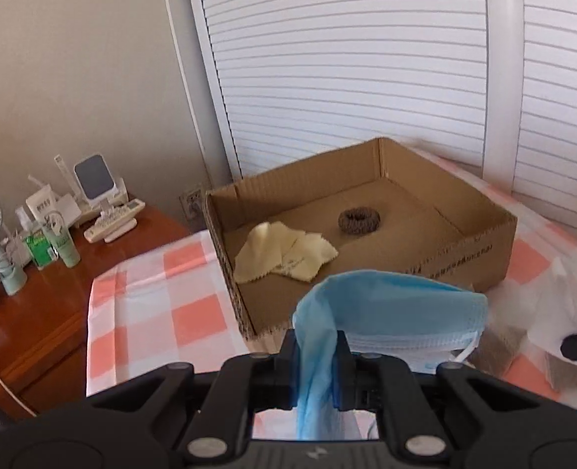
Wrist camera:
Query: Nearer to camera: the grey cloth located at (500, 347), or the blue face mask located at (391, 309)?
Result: The blue face mask.
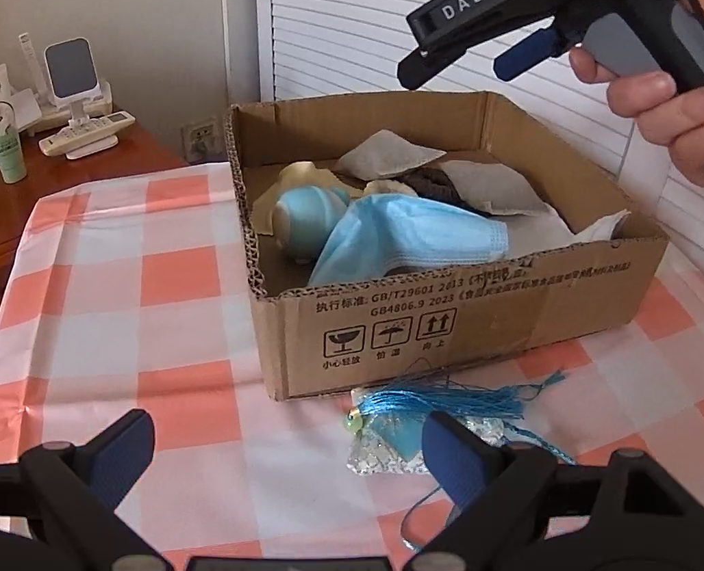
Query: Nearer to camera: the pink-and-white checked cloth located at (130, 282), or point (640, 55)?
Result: Point (640, 55).
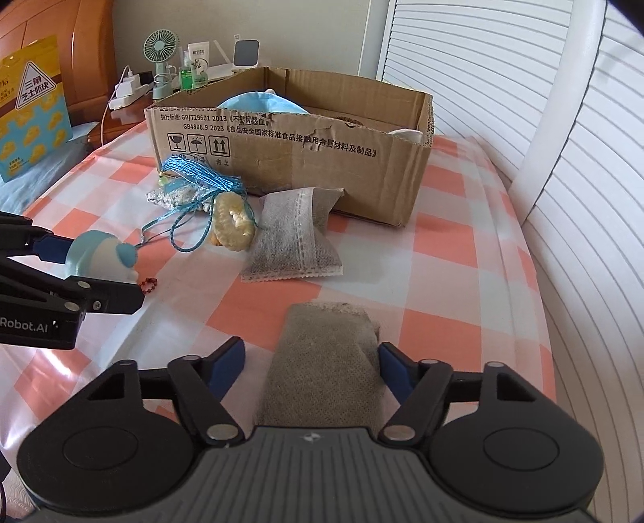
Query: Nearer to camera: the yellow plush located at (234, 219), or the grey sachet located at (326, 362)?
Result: The grey sachet.
